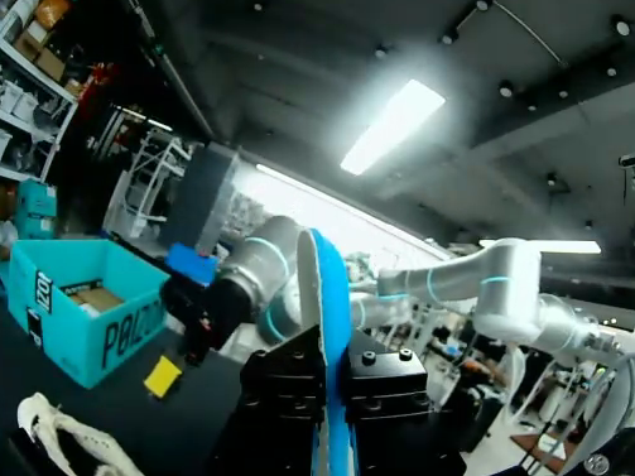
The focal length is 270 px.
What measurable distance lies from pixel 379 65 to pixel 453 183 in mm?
2130

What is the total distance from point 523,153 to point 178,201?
10.985 feet

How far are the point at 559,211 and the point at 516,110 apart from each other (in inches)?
76.07

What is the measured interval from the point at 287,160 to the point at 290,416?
16.722ft

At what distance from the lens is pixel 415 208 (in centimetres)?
499.1

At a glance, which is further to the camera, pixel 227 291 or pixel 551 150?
pixel 551 150

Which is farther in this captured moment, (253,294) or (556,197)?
(556,197)

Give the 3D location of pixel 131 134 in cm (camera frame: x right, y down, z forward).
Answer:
(-298.7, -161.7, 325.9)

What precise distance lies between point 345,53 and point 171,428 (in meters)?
2.855

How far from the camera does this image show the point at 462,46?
144.3cm

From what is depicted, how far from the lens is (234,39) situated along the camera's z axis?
7.981 feet

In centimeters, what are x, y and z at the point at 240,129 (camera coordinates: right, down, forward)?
(-155.1, -213.9, 484.1)

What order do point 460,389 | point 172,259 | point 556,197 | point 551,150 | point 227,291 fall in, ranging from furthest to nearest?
point 556,197 → point 551,150 → point 460,389 → point 172,259 → point 227,291

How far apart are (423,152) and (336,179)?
2105 millimetres

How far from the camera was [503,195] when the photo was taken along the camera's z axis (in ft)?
9.881

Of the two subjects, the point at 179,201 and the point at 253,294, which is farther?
the point at 179,201

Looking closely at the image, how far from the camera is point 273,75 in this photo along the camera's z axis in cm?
297.5

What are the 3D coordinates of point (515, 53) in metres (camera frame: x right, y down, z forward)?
(1.451, -1.383, 1.204)

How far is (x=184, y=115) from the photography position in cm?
393.6

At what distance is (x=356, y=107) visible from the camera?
116.96 inches

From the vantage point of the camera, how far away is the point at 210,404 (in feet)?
1.513

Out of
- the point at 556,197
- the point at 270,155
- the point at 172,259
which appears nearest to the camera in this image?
the point at 172,259

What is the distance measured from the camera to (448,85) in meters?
1.937
